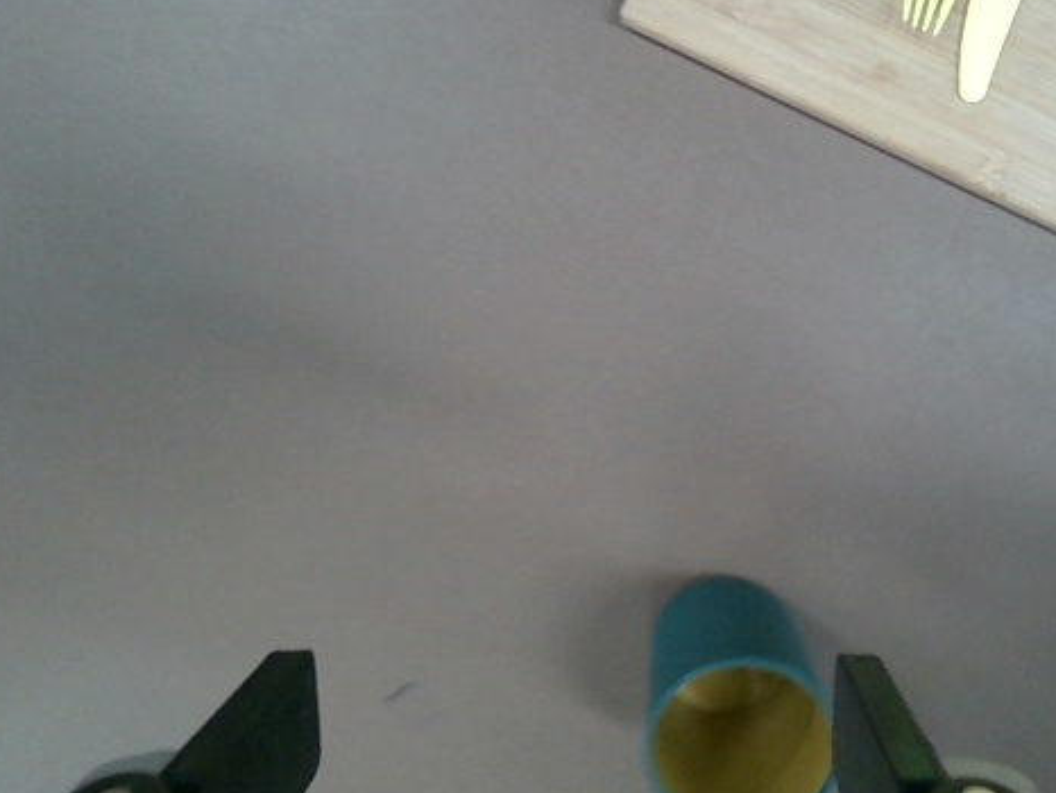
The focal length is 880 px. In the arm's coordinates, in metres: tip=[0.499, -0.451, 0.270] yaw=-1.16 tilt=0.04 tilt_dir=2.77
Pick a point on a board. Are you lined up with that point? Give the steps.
Board: pixel (850, 23)
Going straight down, the gripper lands at: (625, 431)
Offset right in the picture ≈ 0.106 m
Offset up in the picture ≈ 0.191 m
Picture right, in the arm's axes = (cos(yaw), sin(yaw)) = (cos(-1.16), sin(-1.16)) = (0.399, -0.917)
Picture up, in the arm's axes = (-sin(yaw), cos(yaw)) = (0.917, 0.399)
Move = offset right × picture right + offset up × picture up = 0.106 × (0.399, -0.917) + 0.191 × (0.917, 0.399) = (0.217, -0.021) m
Goal = tip + move = (0.499, -0.451) + (0.217, -0.021) = (0.716, -0.472) m
Distance to move = √(0.217² + (-0.021)²) = 0.218 m
Lined up (within 0.02 m)? 0.218 ≥ 0.02, so no
